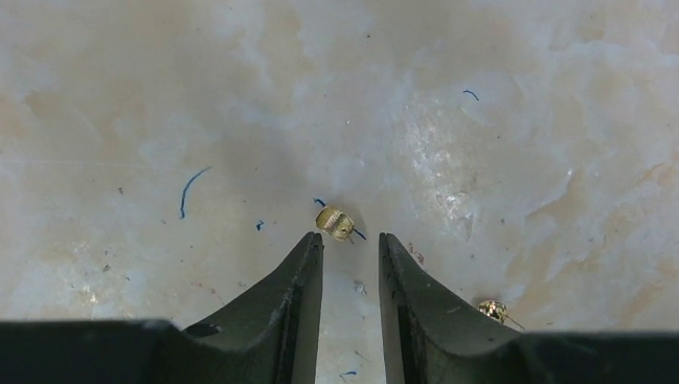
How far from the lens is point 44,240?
160 millimetres

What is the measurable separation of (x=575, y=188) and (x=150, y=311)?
0.168 metres

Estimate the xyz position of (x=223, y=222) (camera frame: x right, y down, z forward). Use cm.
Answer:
(-4.2, 1.1, 16.4)

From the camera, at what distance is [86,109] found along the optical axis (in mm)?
154

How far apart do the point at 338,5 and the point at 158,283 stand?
11.8 centimetres

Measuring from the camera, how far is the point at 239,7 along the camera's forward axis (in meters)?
0.153

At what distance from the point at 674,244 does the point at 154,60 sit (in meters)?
0.213

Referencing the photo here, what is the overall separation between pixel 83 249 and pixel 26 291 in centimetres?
2.5

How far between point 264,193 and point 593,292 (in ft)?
0.453

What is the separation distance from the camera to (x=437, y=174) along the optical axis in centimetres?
16.8

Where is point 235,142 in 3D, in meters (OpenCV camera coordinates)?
(-0.036, -0.017, 0.160)

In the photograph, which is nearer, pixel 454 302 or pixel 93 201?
pixel 454 302

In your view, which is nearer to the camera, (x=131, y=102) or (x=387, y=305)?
(x=387, y=305)

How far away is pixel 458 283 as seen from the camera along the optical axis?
0.176 meters

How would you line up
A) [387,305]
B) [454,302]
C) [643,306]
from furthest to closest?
1. [643,306]
2. [387,305]
3. [454,302]

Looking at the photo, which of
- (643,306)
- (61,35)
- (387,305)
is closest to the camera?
(387,305)

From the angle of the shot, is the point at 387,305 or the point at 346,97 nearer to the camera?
the point at 387,305

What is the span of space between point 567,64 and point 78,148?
178 mm

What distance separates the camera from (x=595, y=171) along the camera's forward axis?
0.173 metres

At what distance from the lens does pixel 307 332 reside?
0.320 feet

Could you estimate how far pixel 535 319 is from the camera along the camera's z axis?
181mm

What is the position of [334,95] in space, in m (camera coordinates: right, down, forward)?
(-0.002, -0.034, 0.160)

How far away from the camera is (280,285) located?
99 millimetres
